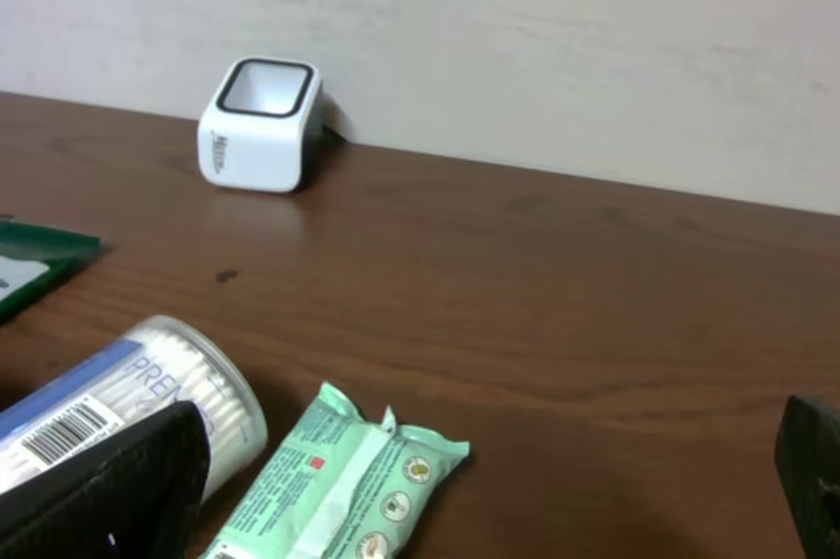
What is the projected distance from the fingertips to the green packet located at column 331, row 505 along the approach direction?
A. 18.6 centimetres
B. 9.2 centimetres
B.
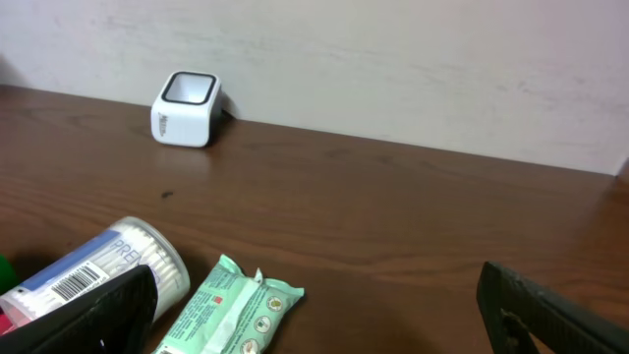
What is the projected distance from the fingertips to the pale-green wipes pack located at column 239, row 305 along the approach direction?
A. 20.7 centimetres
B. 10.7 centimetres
B.
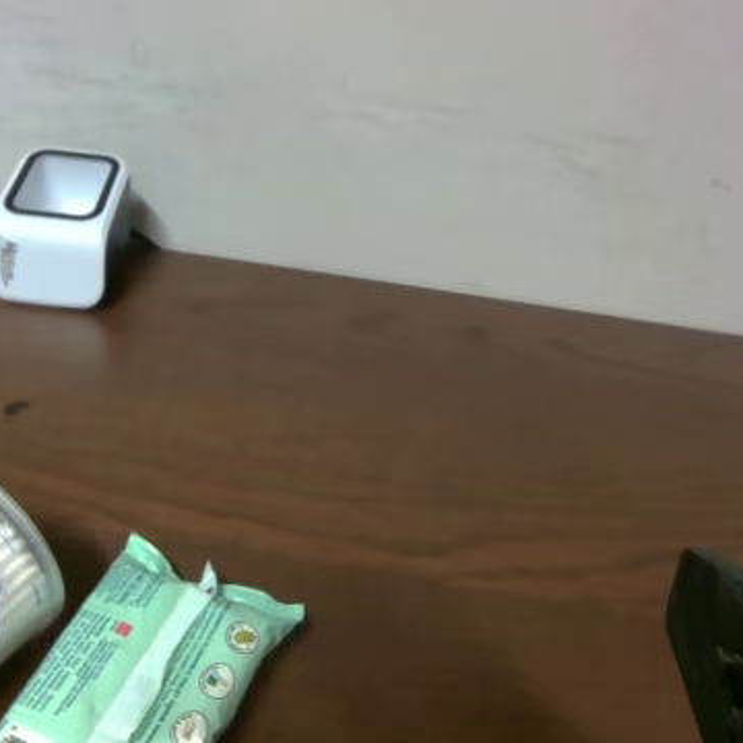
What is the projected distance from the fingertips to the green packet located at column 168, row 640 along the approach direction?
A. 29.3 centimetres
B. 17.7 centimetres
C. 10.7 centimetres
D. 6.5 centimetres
C.
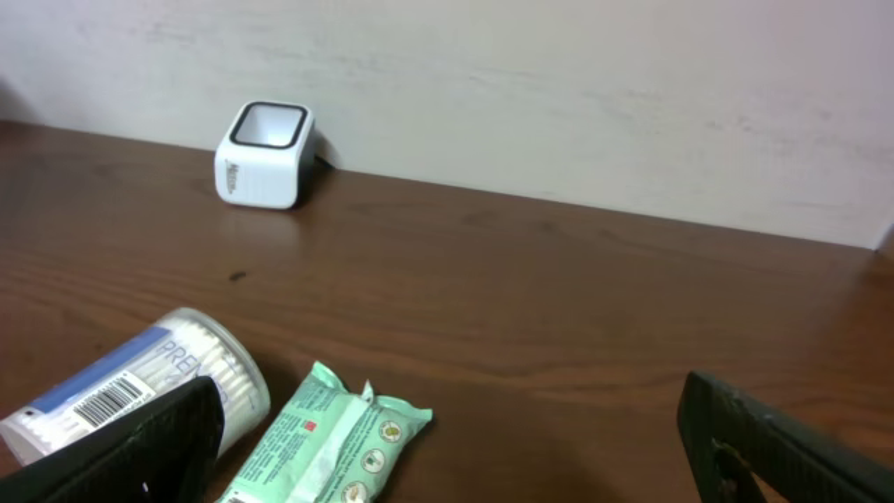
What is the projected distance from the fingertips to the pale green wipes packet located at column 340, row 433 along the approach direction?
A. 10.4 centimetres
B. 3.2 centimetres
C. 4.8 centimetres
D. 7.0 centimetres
A.
